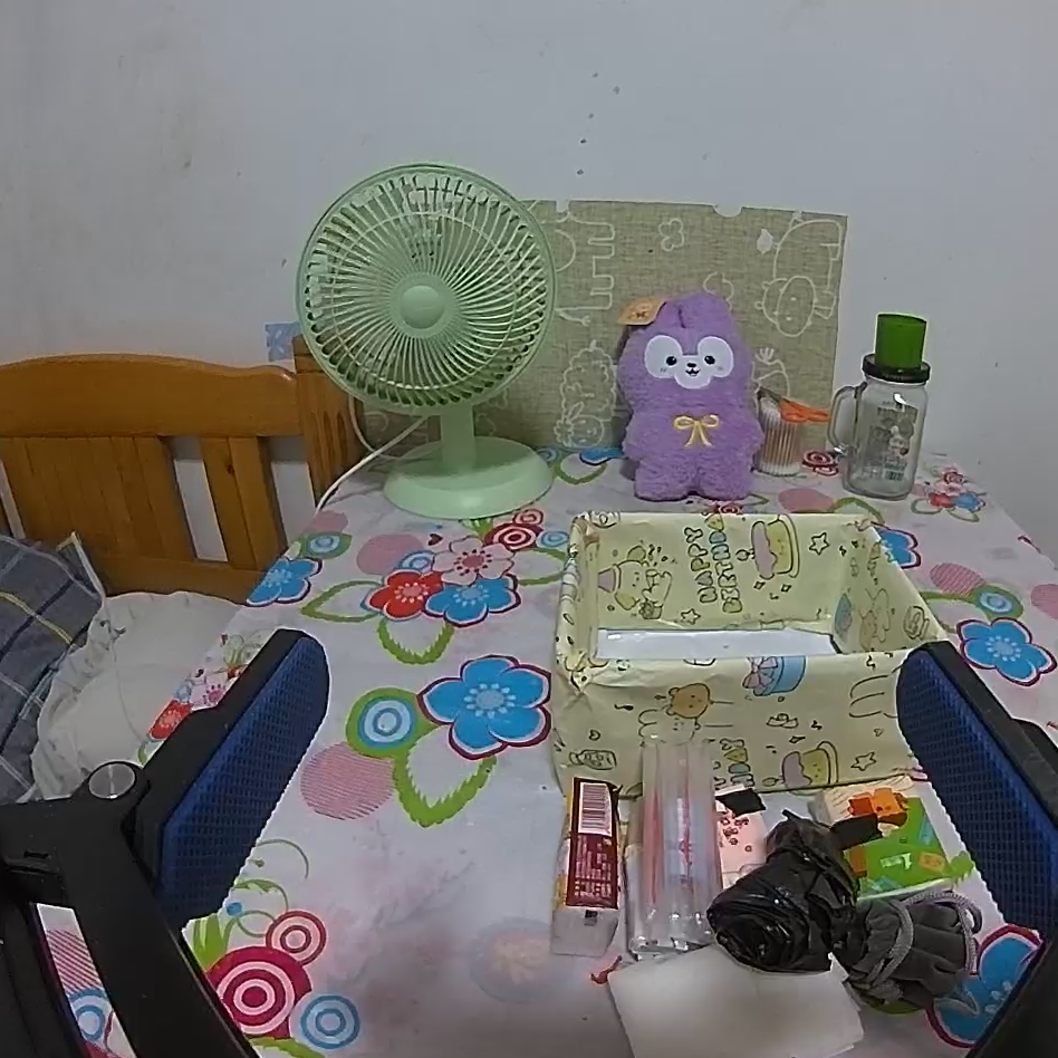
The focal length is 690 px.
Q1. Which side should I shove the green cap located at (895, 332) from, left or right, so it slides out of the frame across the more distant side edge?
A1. right

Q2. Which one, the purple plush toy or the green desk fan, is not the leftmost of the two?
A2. the purple plush toy

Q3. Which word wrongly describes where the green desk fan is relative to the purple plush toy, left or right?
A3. right

